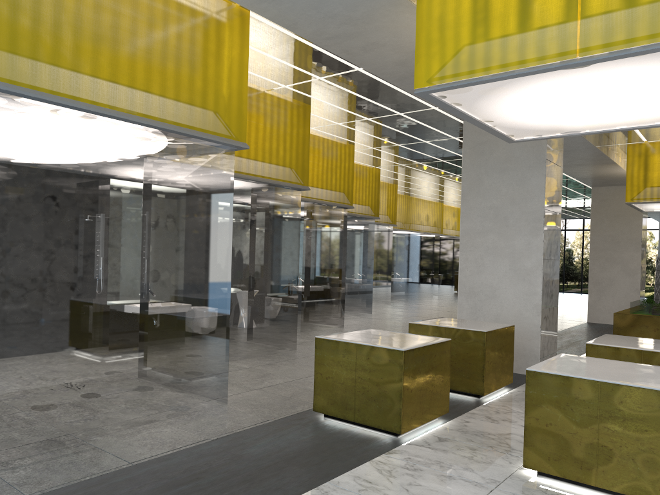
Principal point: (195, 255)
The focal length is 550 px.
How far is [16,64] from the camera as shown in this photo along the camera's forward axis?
5690 mm

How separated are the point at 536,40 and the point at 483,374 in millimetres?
5569

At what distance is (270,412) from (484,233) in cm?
699

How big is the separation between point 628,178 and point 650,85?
1341cm

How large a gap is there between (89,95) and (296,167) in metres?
7.47

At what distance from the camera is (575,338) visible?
17042mm

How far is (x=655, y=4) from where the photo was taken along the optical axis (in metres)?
4.67

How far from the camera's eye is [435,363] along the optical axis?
7493 mm

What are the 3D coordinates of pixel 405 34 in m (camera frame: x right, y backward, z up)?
(2.89, -7.56, 3.04)

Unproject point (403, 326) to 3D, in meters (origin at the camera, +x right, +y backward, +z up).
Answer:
(6.98, -18.54, -2.38)

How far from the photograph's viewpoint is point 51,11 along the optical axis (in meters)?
5.96

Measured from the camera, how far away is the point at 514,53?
5.44 metres

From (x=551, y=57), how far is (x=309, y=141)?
8.08m

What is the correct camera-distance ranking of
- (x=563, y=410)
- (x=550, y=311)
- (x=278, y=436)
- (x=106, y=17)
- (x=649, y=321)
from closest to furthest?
(x=563, y=410) → (x=106, y=17) → (x=278, y=436) → (x=550, y=311) → (x=649, y=321)

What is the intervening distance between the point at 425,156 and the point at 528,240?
28.8 ft

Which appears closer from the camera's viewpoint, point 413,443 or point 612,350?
point 413,443

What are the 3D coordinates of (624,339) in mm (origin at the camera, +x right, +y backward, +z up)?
(6546, -8421, -1278)

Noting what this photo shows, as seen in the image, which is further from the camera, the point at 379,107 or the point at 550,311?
the point at 379,107

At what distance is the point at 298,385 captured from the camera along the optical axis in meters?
9.66

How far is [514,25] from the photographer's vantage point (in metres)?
5.44

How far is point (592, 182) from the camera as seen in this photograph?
805 inches

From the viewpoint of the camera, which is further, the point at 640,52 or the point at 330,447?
the point at 330,447

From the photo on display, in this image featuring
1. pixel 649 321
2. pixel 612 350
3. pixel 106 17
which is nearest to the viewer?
pixel 106 17
